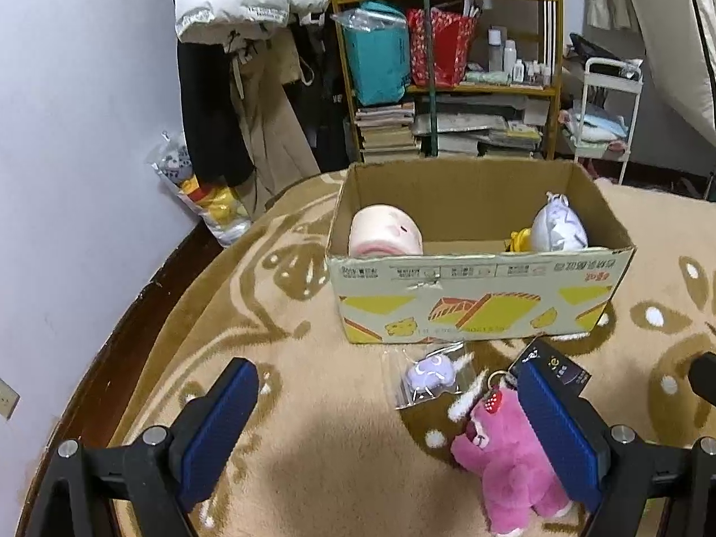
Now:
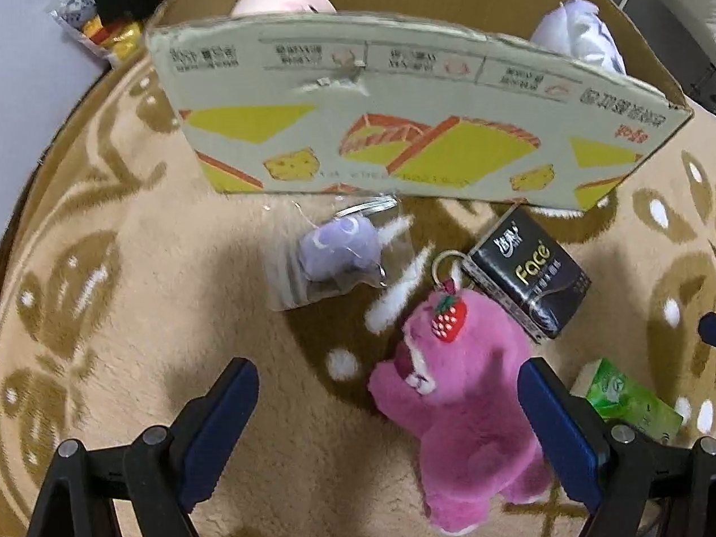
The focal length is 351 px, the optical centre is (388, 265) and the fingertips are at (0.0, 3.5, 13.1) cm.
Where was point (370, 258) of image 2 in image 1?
[449, 378]
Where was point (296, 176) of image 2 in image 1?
[403, 333]
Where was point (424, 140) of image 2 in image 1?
[474, 308]
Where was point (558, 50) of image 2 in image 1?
[541, 241]
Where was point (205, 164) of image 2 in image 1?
[348, 326]
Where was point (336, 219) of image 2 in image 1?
[428, 357]
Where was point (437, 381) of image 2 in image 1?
[489, 436]
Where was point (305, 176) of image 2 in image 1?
[409, 333]
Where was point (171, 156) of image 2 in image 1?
[310, 317]
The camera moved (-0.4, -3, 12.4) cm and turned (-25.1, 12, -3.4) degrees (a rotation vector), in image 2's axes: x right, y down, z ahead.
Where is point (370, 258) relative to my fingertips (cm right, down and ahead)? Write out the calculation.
Same point in image 1: (449, 378)
Lens distortion: too large to triangulate
Depth by eye ≈ 17.5 cm
Right of the camera = (x - centre x) × depth / focal length = (370 - 388) × 17.5 / 351 = -0.9 cm
Down from the camera = (y - centre y) × depth / focal length = (258 - 265) × 17.5 / 351 = -0.3 cm
Offset = (right, down, depth) - fingertips = (-0.9, -0.3, 17.5) - (0.0, 3.5, 13.1) = (-0.9, -3.8, 4.4) cm
Between the fingers? no
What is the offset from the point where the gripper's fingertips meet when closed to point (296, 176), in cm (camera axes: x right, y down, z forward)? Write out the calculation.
Same point in image 1: (403, 333)
Lens distortion: too large to triangulate
Depth by eye ≈ 17.0 cm
Right of the camera ≈ -4.7 cm
Down from the camera ≈ -4.5 cm
Offset = (right, down, depth) - fingertips = (-4.7, -4.5, 17.0) - (0.0, 3.5, 13.1) = (-4.7, -8.0, 3.9) cm
Between the fingers? no
